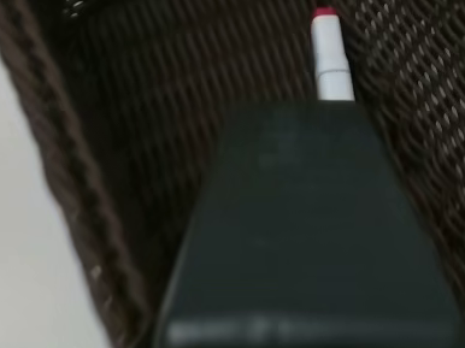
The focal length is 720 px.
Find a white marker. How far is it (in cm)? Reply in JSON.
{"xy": [333, 69], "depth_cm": 35.0}
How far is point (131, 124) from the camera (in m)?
0.341
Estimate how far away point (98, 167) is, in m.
0.237
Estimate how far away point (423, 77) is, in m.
0.336
